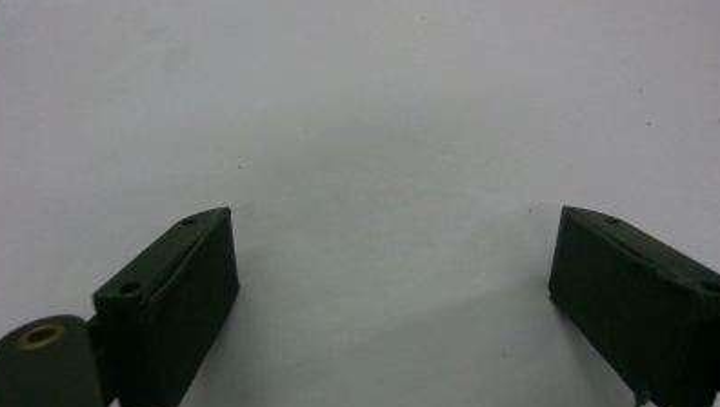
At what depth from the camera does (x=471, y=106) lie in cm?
15.8

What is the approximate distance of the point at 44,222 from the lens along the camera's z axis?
5.42 inches

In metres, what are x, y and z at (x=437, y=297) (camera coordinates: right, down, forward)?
(0.025, 0.030, 0.126)

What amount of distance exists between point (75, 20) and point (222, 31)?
69 mm

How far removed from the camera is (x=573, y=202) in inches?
5.52

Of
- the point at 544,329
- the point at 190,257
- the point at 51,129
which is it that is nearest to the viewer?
the point at 190,257

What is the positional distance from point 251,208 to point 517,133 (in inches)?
4.10

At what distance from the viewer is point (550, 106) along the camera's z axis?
0.158 meters

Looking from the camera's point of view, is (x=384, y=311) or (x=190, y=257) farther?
(x=384, y=311)

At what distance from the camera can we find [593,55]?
0.169 metres

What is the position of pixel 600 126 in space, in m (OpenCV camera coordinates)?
(0.095, -0.030, 0.153)

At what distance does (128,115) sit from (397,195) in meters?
0.111

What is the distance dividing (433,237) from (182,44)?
5.33 inches

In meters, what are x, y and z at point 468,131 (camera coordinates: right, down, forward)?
(0.042, -0.028, 0.153)

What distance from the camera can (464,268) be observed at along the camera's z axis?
0.130m

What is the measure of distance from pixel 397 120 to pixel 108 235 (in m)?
0.112

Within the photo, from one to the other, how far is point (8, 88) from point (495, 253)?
0.668ft

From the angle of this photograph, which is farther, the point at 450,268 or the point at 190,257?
the point at 450,268

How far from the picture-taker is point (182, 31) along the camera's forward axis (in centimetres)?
17.4

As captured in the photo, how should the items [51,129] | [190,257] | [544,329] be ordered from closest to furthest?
[190,257]
[544,329]
[51,129]

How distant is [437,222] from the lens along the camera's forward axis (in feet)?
0.451

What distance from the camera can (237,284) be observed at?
0.361 feet
